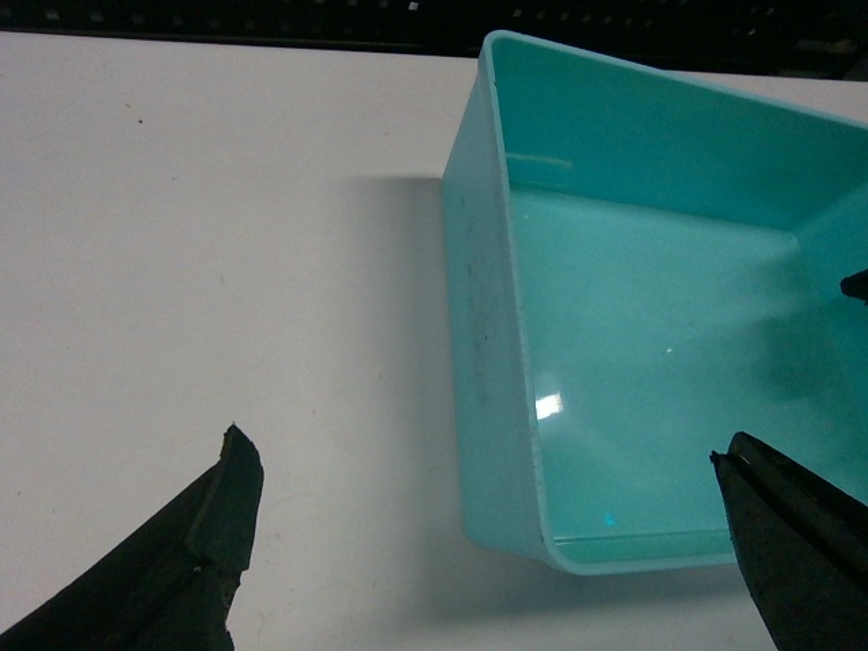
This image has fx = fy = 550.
How far must I push the gripper forward so the fingertips line up with the blue box @ <653, 313>?
(A) 496 mm (B) 54 mm (C) 237 mm (D) 114 mm
C
Where does the blue box @ <653, 313> sit laterally compared with the fingertips?
(A) right 127 mm (B) left 127 mm
A
